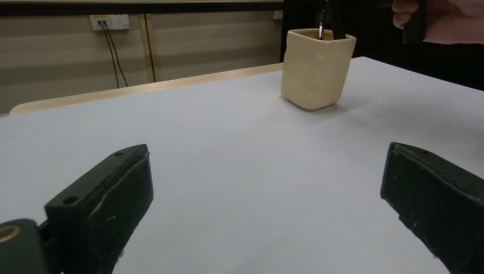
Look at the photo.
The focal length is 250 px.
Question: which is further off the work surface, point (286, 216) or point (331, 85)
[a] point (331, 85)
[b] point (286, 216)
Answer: [a] point (331, 85)

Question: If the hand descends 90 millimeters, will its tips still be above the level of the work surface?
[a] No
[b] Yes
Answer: [b] Yes

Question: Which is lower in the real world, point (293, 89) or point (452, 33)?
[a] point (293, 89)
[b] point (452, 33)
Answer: [a] point (293, 89)

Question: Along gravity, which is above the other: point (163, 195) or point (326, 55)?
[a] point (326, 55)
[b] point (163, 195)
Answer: [a] point (326, 55)

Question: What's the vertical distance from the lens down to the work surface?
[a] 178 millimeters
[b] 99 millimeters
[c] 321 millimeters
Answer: [a] 178 millimeters

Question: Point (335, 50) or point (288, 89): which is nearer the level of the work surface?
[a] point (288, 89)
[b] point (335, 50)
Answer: [a] point (288, 89)

